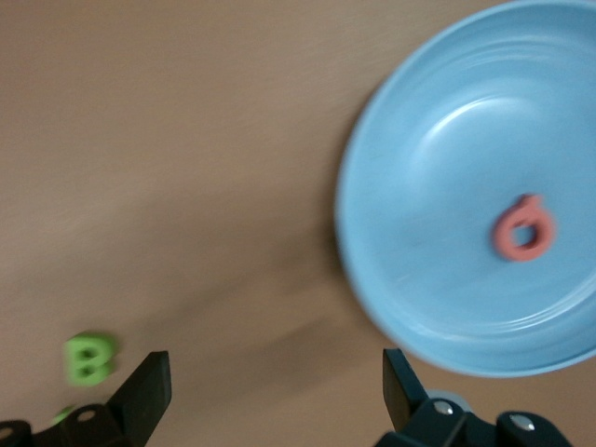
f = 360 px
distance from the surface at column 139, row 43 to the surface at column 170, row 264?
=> Approximately 4.9 inches
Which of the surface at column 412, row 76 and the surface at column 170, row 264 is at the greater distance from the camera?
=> The surface at column 170, row 264
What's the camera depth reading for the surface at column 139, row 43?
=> Approximately 7.6 inches
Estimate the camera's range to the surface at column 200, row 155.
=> Approximately 8.1 inches
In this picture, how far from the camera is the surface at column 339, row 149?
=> Approximately 8.0 inches
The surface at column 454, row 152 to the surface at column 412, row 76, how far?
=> Approximately 2.0 inches
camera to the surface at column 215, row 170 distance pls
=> Approximately 8.1 inches
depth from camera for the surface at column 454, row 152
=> Approximately 7.9 inches
